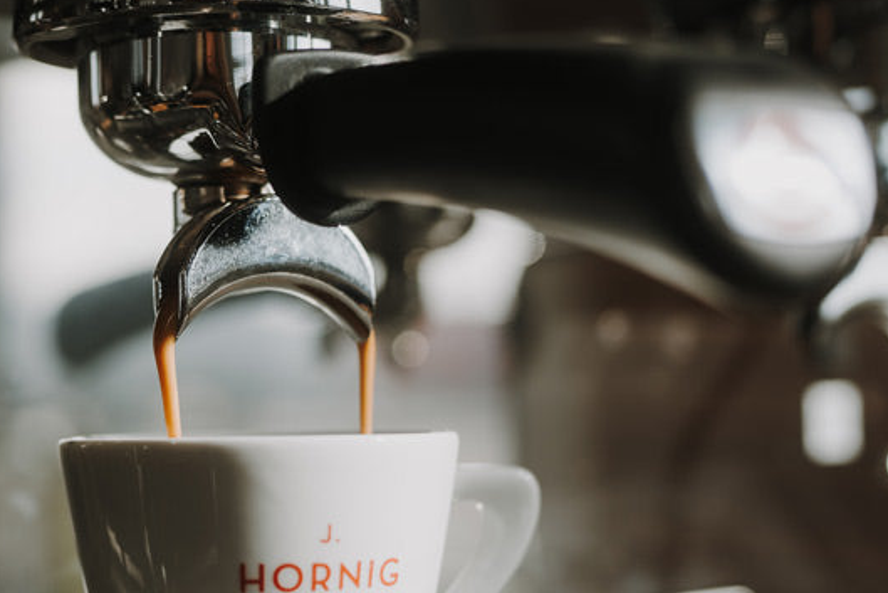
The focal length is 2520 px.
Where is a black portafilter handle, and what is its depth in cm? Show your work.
Position in the image: (593, 153)
Edges: (261, 111), (872, 190)
Apparent size = √((872 − 261)² + (190 − 111)²) = 616 px
True size ≈ 10.3 cm
Depth = focal length × true size ÷ apparent size = 2520 × 10.3 ÷ 616 = 42.1 cm
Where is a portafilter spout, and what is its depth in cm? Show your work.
Position in the image: (262, 264)
Edges: (160, 261), (371, 271)
Apparent size = √((371 − 160)² + (271 − 261)²) = 211 px
True size ≈ 4.4 cm
Depth = focal length × true size ÷ apparent size = 2520 × 4.4 ÷ 211 = 52.5 cm
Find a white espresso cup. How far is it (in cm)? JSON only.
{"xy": [282, 577], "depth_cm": 48.8}
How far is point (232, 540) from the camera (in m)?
0.49
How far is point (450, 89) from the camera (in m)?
0.44
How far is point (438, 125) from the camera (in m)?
0.44
